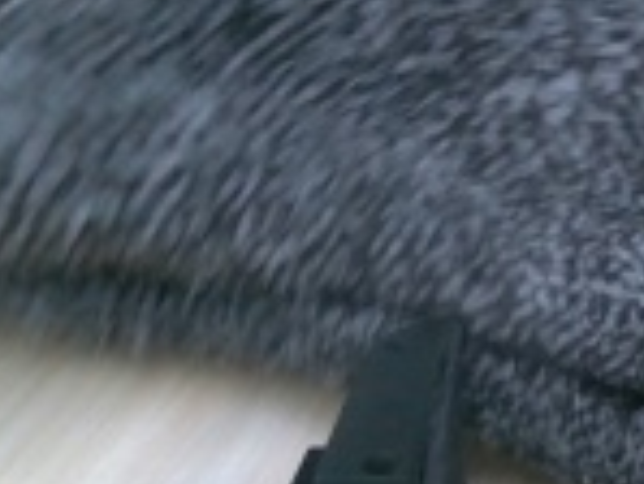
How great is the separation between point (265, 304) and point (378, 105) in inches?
0.92

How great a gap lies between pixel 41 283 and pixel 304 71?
0.114 feet

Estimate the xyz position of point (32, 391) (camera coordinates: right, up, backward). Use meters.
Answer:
(-0.034, -0.018, -0.119)

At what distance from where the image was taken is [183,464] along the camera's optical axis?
0.115 m

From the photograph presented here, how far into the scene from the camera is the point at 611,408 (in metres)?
0.089

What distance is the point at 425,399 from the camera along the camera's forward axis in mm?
78

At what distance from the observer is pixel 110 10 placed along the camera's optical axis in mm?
100

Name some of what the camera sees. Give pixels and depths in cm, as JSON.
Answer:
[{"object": "cloth", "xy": [464, 123], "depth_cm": 9.5}]

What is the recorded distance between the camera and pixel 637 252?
0.287 feet

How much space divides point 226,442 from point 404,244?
36 millimetres

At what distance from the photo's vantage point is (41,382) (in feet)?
0.392

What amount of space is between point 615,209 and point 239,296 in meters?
0.039

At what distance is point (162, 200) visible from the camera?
9.7cm

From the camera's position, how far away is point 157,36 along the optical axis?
100 millimetres

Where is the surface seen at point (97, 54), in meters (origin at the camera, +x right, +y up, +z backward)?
(-0.021, 0.018, -0.100)
